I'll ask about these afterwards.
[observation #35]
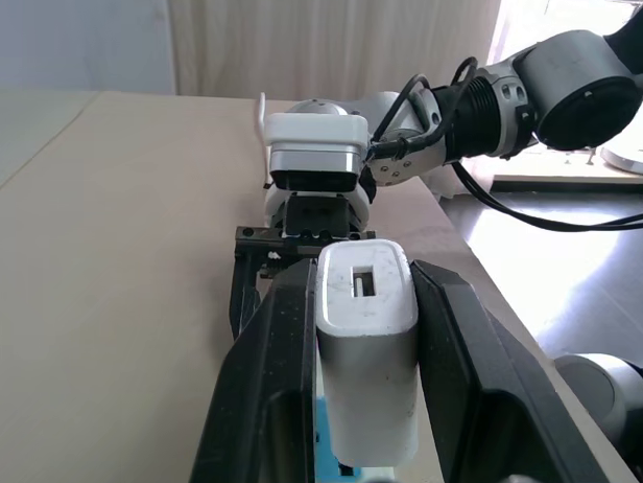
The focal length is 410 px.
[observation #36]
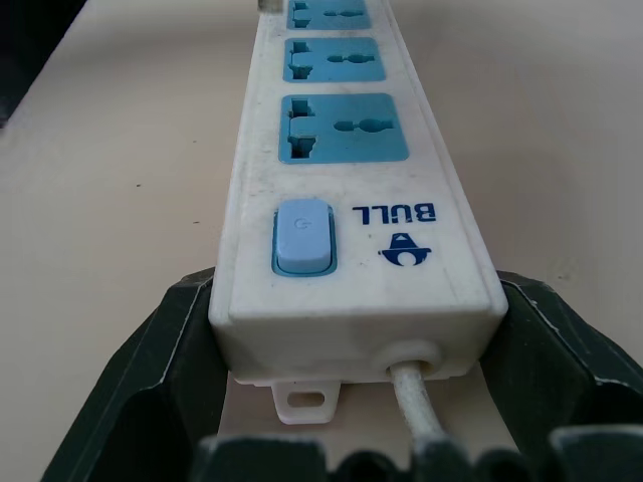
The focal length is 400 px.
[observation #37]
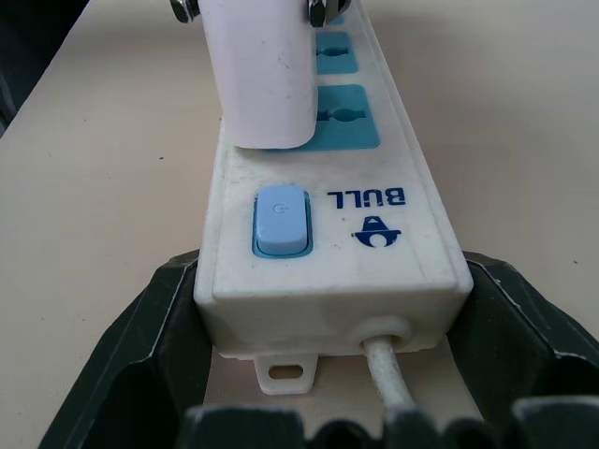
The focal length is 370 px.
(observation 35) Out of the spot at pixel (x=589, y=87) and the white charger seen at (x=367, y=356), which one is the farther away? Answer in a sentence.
My answer is the spot at pixel (x=589, y=87).
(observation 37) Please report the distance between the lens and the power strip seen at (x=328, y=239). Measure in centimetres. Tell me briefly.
Depth: 8.1 cm.
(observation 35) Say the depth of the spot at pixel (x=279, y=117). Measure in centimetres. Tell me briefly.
Depth: 17.8 cm.
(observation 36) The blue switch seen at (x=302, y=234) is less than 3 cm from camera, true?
No.
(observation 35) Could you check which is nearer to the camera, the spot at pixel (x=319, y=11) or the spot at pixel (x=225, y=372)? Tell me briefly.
Should be the spot at pixel (x=225, y=372).
